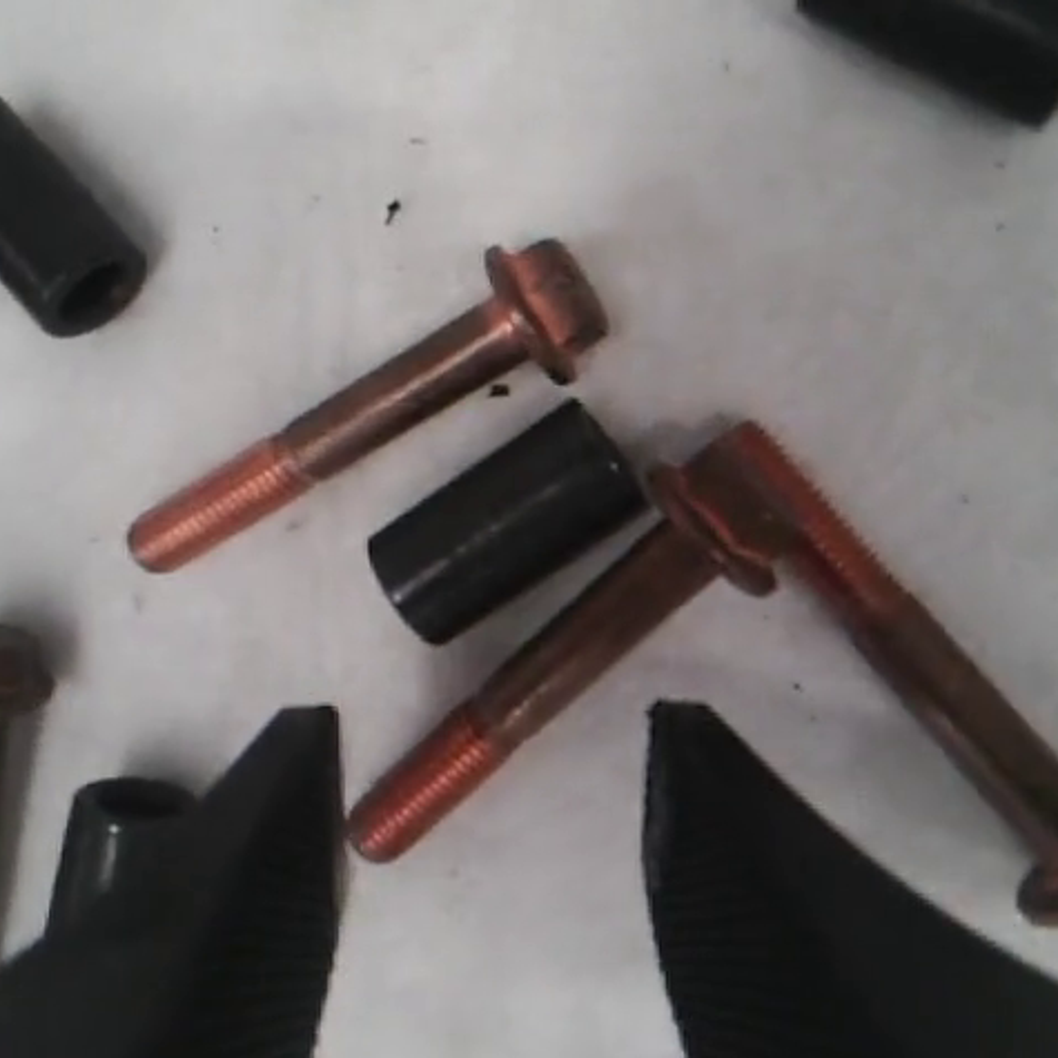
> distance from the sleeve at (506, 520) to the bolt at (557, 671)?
Approx. 0.8 inches
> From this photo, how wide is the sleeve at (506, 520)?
Approx. 0.7 inches
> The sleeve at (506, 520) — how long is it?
Approx. 1.4 inches
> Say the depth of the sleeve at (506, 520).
Approx. 5.6 inches
